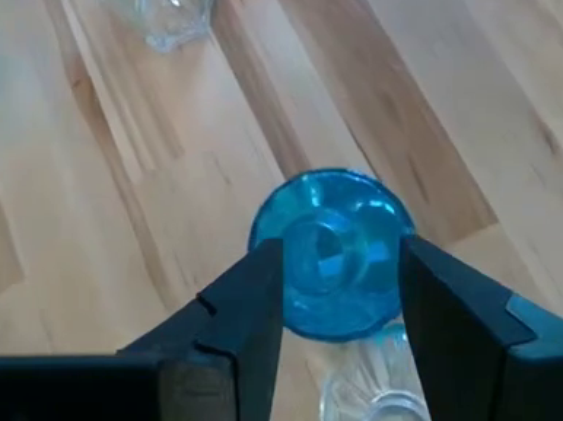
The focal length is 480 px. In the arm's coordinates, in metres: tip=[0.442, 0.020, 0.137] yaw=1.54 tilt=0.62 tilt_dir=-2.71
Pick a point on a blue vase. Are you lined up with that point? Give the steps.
Blue vase: pixel (331, 262)
Going straight down, the gripper lands at: (377, 259)
Gap right in the picture ≈ -0.015 m
Gap up in the picture ≈ 0.000 m
Picture right, in the arm's axes = (cos(yaw), sin(yaw)) = (cos(1.54), sin(1.54)) = (0.031, 1.000)
Picture up, in the arm's axes = (-sin(yaw), cos(yaw)) = (-1.000, 0.031)
Move = gap right × picture right + gap up × picture up = -0.015 × (0.031, 1.000) + 0.000 × (-1.000, 0.031) = (0.000, -0.015) m
Target = tip + move = (0.442, 0.020) + (0.000, -0.015) = (0.442, 0.005) m
Distance to move = √(0.000² + (-0.015)²) = 0.015 m
Lined up (within 0.02 m)? 0.015 < 0.02, so yes
